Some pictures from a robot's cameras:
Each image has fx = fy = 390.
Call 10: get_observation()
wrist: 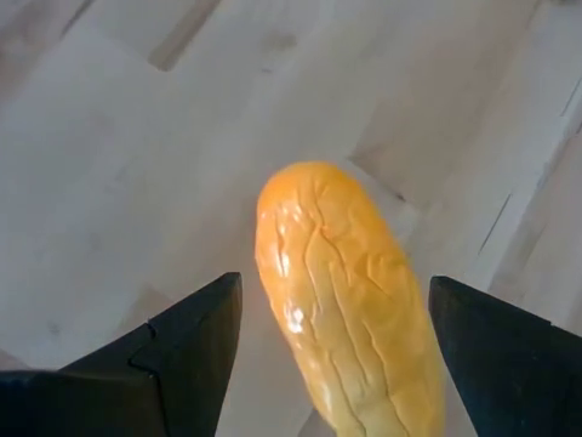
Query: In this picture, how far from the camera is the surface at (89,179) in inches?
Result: Around 6.4 inches.
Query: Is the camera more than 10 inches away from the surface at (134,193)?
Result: Nope.
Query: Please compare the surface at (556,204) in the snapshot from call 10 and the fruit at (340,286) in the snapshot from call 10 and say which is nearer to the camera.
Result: The fruit at (340,286) in the snapshot from call 10.
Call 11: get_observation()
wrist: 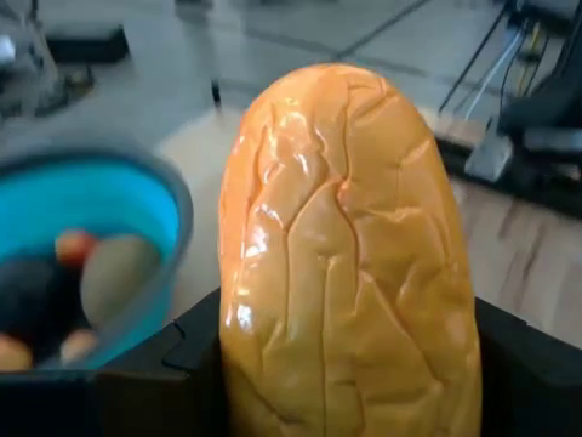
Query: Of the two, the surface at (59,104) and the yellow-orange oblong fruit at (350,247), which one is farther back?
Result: The surface at (59,104).
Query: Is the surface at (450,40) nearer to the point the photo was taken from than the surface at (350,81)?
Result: Nope.
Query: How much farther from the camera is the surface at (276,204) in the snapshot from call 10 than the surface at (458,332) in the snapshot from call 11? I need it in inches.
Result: 2.6 inches.
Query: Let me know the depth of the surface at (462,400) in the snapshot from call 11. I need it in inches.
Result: Around 2.4 inches.
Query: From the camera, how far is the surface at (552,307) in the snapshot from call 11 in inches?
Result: Around 17.1 inches.
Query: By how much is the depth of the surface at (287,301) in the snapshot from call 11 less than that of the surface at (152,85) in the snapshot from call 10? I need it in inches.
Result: 4.2 inches.
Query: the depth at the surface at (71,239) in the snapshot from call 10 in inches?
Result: Around 6.3 inches.
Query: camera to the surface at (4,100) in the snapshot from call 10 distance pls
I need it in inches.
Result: Around 6.4 inches.
